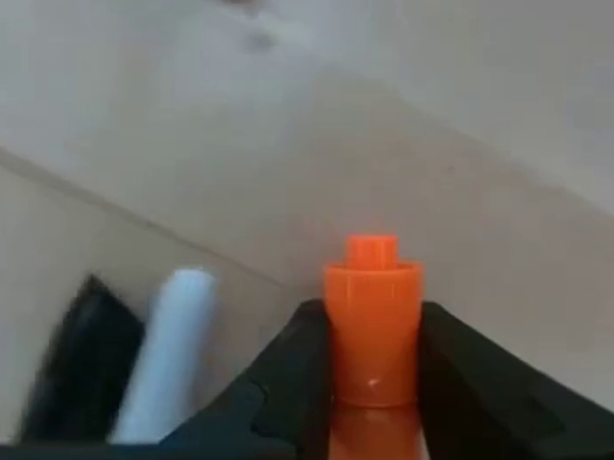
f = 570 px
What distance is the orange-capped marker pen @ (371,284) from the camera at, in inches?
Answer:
Estimated at 4in.
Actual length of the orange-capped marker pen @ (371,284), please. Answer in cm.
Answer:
3cm or so.
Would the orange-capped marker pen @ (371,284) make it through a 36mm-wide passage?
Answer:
Yep
